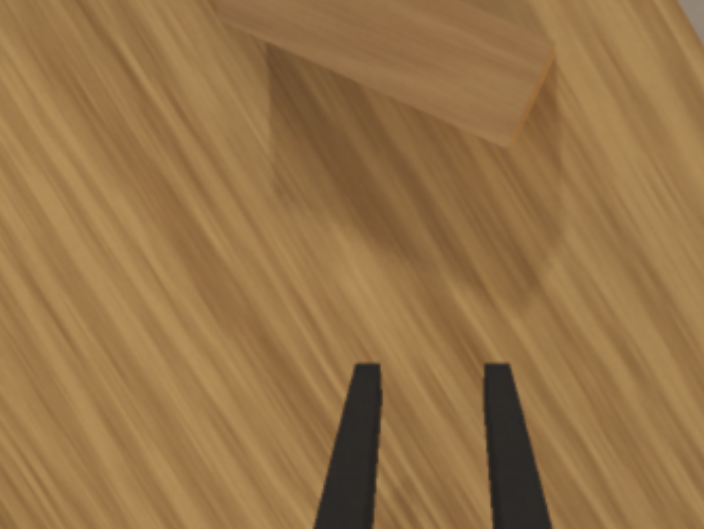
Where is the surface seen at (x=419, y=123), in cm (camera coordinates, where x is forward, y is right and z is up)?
(16.0, 1.6, 3.3)

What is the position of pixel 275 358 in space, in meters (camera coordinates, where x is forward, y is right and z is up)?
(0.183, -0.019, -0.024)

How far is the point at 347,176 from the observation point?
168mm

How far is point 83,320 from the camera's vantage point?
0.647 feet

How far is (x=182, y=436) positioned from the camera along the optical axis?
0.20 m

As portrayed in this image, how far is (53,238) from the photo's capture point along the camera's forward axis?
0.20 m

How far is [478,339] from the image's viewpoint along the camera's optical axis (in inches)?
6.54

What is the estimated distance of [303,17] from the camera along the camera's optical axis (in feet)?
0.45

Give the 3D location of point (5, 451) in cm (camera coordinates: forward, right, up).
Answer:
(21.3, -9.6, -5.2)

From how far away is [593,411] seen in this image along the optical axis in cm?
16.1

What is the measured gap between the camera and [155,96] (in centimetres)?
17.8

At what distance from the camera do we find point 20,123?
19.1cm
